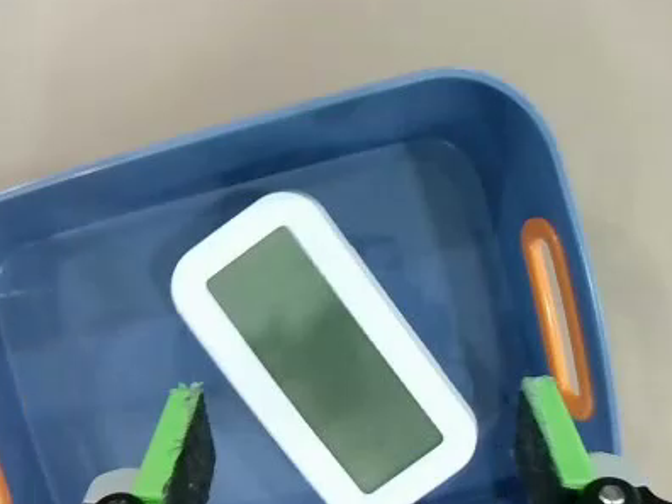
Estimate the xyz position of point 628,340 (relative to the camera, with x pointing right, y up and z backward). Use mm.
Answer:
(153, -47, -296)

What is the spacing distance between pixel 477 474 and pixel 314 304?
0.432 ft

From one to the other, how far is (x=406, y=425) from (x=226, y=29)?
21.0 cm

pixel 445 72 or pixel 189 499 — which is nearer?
pixel 189 499

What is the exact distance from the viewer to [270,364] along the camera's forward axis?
24.4cm

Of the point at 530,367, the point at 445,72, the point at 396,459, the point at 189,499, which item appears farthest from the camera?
the point at 530,367

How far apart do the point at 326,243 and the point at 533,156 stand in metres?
0.087

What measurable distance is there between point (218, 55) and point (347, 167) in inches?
3.50

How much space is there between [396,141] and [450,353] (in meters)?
0.106

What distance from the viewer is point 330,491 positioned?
0.241 metres

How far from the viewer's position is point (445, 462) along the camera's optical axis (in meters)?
0.238

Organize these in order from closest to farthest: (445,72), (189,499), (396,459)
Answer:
(189,499)
(445,72)
(396,459)

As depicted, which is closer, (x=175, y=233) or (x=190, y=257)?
(x=190, y=257)

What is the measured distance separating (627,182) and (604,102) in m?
0.043

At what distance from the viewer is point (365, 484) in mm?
240

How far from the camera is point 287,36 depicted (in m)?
0.298

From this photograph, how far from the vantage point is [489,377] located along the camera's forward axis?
0.293 metres

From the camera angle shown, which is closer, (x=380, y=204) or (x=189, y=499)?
(x=189, y=499)

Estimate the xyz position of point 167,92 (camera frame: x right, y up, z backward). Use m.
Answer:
(-0.087, 0.081, -0.300)

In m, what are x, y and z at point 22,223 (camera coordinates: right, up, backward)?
(-0.142, 0.013, -0.254)

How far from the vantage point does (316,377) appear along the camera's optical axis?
0.243 metres

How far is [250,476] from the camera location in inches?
11.73

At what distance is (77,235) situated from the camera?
0.297m
